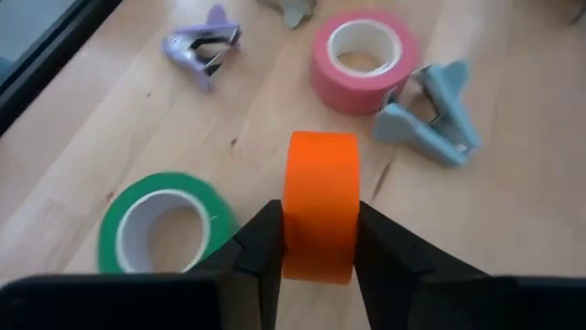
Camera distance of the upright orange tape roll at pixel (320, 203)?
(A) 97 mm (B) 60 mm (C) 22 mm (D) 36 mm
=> A
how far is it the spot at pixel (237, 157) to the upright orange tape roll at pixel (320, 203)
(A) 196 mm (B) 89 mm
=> B
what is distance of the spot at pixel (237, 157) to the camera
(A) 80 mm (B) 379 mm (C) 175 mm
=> C
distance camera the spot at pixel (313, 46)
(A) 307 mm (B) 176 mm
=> B
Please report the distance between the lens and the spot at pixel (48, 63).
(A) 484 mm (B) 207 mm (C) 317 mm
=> B
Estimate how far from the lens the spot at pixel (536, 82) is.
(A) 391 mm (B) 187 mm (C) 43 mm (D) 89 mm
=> B
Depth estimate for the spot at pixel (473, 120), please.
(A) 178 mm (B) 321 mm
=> A
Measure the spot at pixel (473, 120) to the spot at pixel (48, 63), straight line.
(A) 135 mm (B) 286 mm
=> B
